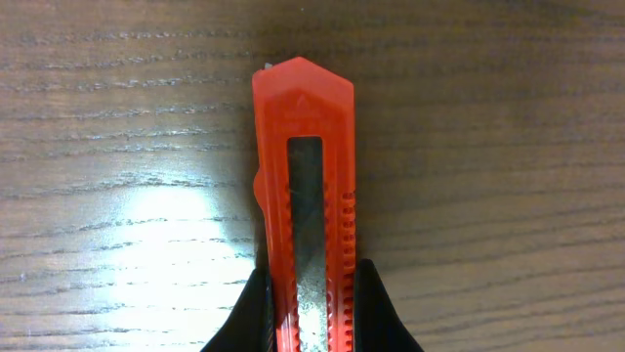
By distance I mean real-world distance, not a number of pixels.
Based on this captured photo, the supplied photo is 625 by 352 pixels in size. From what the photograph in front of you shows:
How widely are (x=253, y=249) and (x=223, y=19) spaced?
0.064m

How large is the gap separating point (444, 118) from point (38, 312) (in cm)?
13.7

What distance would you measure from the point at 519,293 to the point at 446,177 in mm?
55

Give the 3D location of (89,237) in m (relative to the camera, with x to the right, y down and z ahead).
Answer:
(-0.065, 0.018, 0.092)

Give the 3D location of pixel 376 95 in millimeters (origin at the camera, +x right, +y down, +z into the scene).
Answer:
(18, -21, 84)

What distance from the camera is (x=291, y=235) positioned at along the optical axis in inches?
3.26

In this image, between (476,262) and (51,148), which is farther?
(476,262)

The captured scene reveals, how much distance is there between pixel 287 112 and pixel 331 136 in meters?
0.012

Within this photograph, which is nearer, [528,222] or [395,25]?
[395,25]

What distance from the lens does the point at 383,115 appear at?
0.086 m

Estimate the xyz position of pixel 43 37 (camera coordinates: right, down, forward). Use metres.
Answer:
(-0.063, -0.032, 0.074)

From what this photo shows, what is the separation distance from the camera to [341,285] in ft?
0.274

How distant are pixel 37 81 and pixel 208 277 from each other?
6.9cm

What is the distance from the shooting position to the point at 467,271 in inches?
4.14

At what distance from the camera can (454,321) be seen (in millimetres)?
112

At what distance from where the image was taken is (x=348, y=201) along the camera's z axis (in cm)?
8.0

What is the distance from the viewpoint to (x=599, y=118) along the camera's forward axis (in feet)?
0.297

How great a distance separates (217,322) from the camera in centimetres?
10.5

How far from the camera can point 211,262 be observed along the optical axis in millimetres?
97

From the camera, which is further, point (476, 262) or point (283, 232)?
point (476, 262)

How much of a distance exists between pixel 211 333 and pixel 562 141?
0.126 meters
